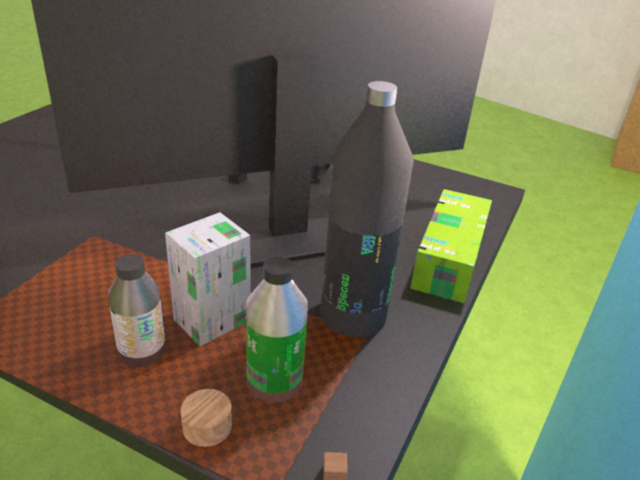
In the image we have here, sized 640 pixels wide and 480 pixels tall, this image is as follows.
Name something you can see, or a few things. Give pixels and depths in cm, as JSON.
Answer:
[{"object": "cylinder", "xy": [206, 418], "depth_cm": 60.3}, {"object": "cube", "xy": [335, 466], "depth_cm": 57.5}, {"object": "box", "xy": [209, 277], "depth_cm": 67.7}, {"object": "monitor", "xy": [251, 93], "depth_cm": 79.9}]

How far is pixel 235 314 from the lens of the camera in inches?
29.10

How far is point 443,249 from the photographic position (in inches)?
32.06

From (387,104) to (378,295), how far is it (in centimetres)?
23.4

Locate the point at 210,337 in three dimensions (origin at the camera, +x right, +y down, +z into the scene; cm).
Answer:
(-13.4, 11.8, 72.7)

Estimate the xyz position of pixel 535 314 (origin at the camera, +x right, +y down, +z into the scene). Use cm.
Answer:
(75.1, 25.8, 208.1)

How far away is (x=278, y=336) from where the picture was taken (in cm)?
60.4

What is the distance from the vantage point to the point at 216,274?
2.241ft

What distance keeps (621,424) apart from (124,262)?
20.82 inches

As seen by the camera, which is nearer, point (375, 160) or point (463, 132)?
point (375, 160)

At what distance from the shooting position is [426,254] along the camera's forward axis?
805mm

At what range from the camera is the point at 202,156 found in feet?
2.71

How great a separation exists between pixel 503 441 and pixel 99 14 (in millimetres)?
1453

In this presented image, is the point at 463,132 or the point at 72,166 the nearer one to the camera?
the point at 72,166

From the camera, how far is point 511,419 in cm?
169.2

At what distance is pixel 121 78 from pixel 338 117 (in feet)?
0.99

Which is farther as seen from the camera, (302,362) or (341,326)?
(341,326)

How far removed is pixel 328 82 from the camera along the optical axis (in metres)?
0.83
